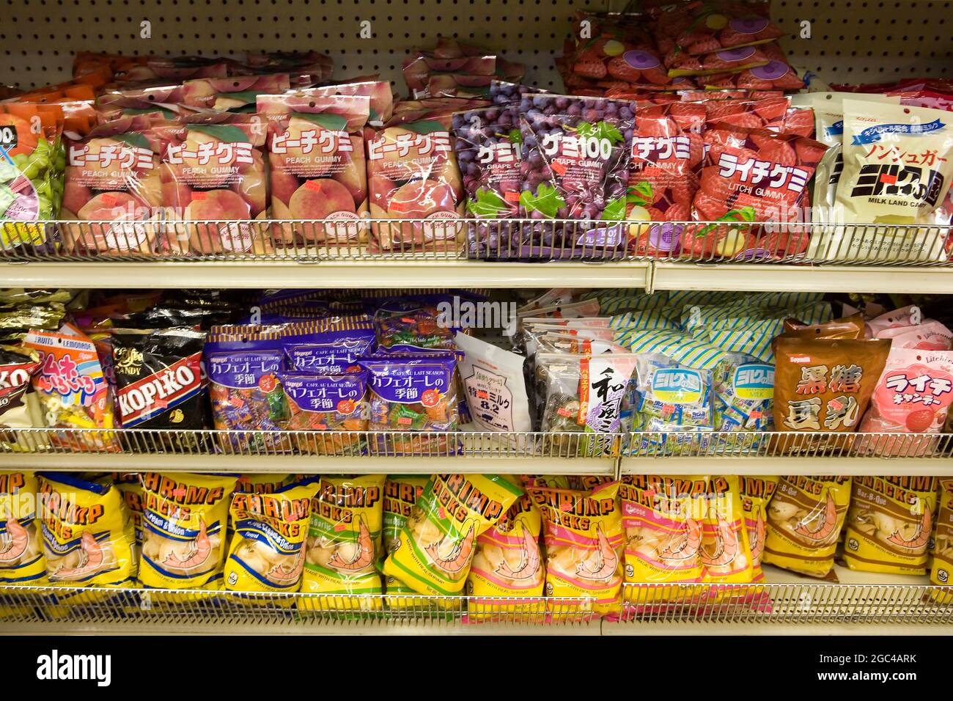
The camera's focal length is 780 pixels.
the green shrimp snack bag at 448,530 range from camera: 103.4 cm
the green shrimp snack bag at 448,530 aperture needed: 10.2 cm
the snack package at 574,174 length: 17.8 cm
